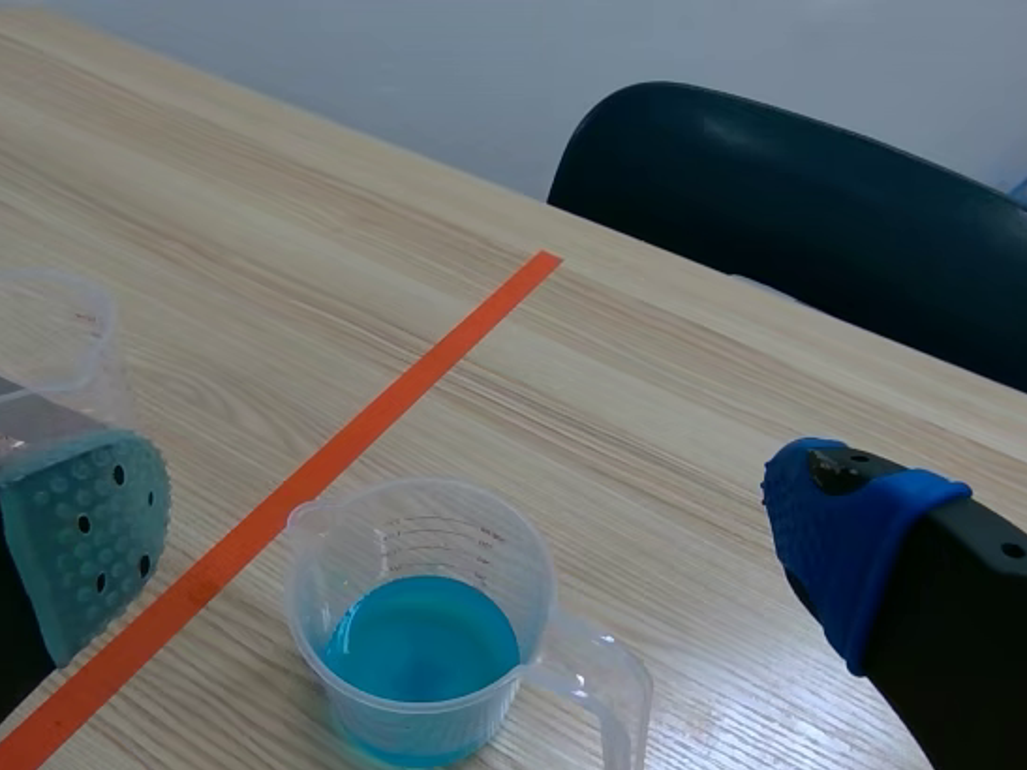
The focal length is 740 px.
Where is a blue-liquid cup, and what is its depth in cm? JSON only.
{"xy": [413, 526], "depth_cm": 29.4}
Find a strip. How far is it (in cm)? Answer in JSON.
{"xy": [87, 690], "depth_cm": 29.9}
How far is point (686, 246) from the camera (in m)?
0.64
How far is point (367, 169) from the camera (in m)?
0.60
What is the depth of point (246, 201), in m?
0.55
